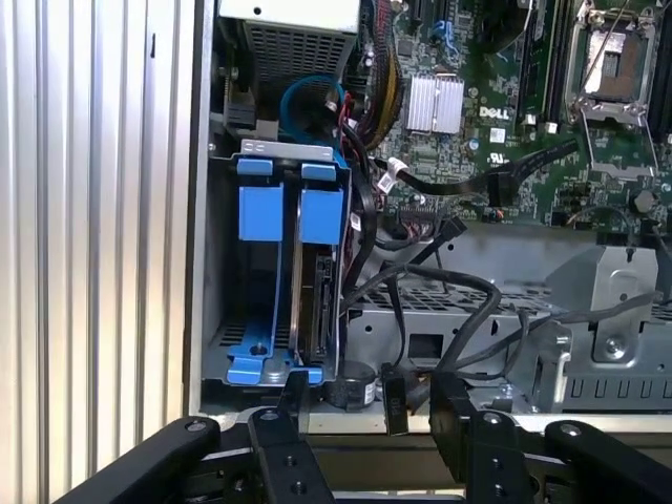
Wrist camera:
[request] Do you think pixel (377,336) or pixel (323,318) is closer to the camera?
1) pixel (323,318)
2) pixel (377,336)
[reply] 1
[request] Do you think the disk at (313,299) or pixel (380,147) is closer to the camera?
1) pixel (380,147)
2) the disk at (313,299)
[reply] 2
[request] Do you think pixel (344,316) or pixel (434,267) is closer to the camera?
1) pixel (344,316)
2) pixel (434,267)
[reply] 1
